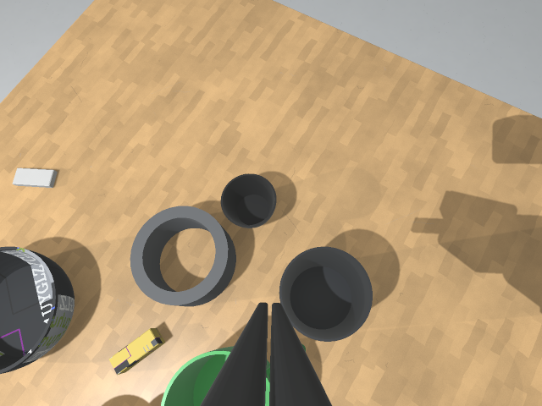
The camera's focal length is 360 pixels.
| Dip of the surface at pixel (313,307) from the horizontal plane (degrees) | 0 |
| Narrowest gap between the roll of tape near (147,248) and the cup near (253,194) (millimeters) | 10 |
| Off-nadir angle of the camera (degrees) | 18 |
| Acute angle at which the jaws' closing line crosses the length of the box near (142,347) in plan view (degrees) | 38 |
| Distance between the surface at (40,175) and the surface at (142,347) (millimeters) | 255 |
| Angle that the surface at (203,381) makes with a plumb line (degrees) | 90 |
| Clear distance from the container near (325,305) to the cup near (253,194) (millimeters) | 55 |
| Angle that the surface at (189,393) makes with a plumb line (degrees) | 3 |
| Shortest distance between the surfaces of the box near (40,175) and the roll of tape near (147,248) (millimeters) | 156 |
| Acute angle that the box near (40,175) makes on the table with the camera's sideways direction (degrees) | 5 |
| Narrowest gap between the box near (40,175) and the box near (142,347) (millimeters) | 223 |
